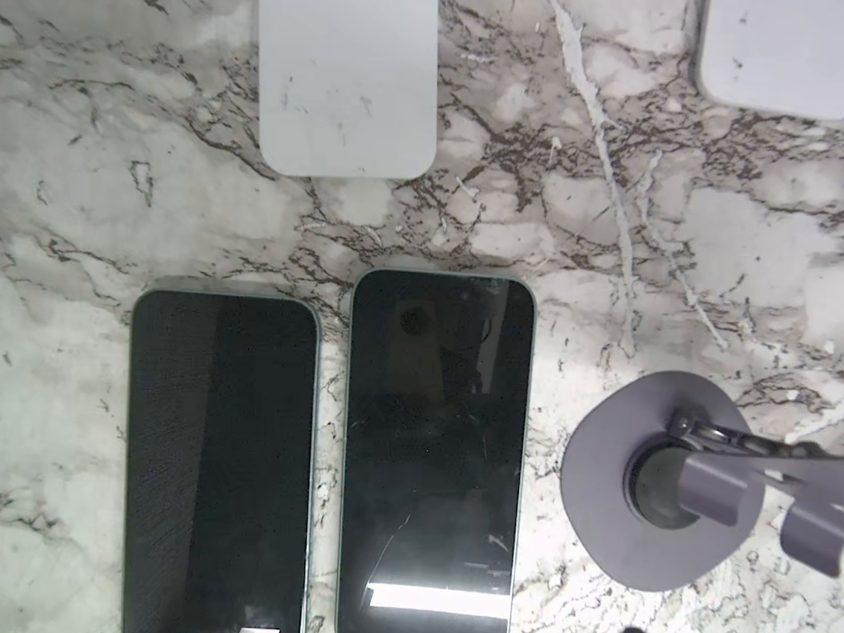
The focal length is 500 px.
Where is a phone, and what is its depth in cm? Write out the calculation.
Location: (440, 344)
Endpoints: (343, 460), (521, 471)
Span in the image = sqrt((521 - 343)^2 + (471 - 460)^2) = 178 px
Physical span ≈ 7.0 cm
Depth = focal length * physical span / span in the image = 500 * 7.0 / 178 = 19.7 cm
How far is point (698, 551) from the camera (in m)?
0.208
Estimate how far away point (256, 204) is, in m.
0.191
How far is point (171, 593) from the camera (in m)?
0.195
